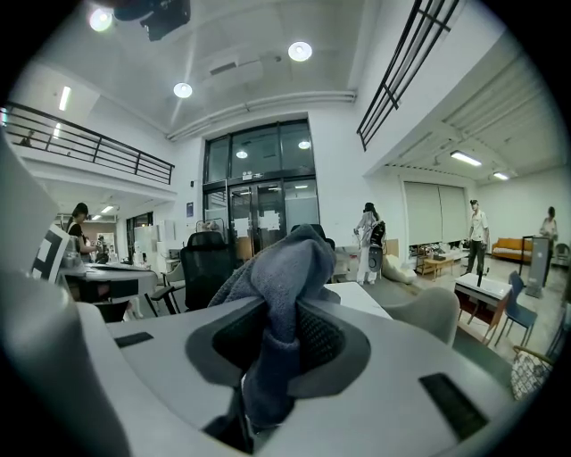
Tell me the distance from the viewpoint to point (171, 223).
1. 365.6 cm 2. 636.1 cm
1.
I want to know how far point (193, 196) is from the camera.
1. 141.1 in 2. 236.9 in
1.
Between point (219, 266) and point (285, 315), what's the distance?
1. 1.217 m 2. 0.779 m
1.
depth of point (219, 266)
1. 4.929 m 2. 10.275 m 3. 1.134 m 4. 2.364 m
3.
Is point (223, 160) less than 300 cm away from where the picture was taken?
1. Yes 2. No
2.
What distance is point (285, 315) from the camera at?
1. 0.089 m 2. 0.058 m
1.
